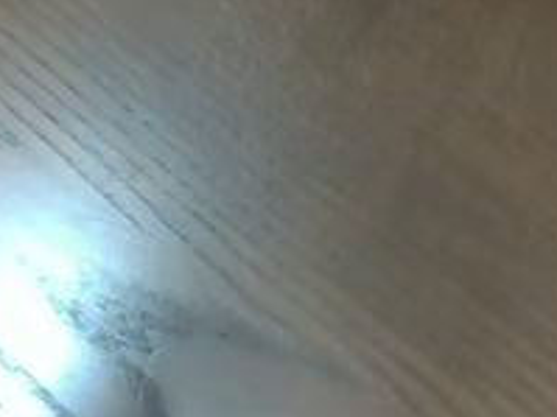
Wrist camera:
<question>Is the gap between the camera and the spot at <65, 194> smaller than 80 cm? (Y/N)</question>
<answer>Y</answer>
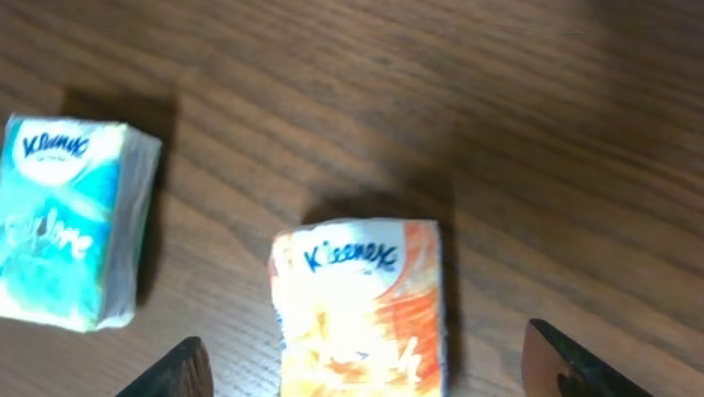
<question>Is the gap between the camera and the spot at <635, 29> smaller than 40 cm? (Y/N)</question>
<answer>Y</answer>
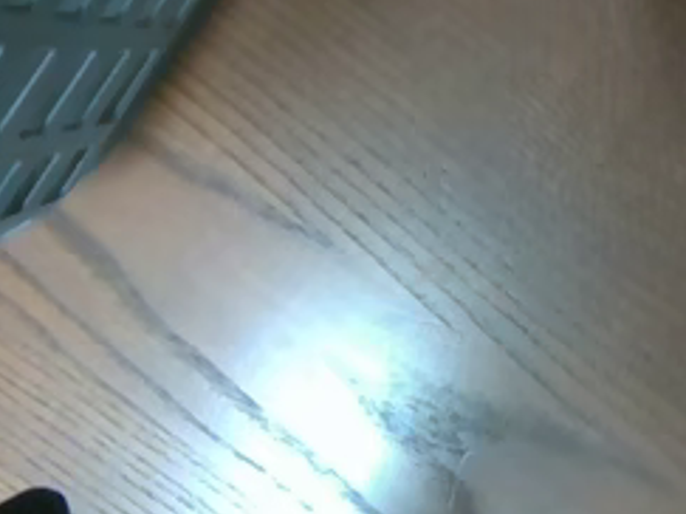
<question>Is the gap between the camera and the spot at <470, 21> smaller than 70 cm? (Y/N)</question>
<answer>Y</answer>
